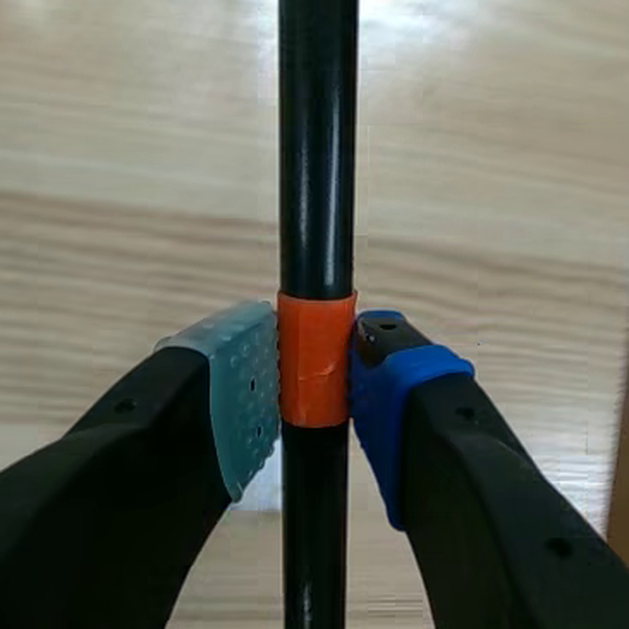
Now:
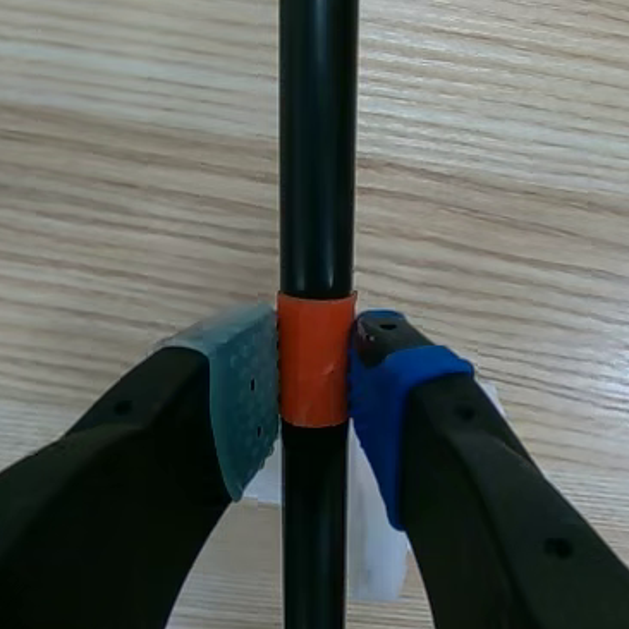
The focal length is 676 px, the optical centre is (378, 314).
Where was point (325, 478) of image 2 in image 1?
on the gripper
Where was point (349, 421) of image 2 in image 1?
on the gripper
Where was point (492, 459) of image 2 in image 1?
on the gripper
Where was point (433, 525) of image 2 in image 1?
on the gripper
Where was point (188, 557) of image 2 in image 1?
on the gripper
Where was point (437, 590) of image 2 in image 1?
on the gripper
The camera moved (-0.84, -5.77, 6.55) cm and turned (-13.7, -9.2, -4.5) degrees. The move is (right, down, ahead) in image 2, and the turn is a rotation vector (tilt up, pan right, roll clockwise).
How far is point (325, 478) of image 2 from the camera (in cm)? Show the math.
In image 1: it moves with the camera, so can't triangulate
Depth by eye ~ 11.2 cm
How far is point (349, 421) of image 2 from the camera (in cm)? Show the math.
In image 1: it moves with the camera, so can't triangulate
Depth by eye ~ 11.4 cm
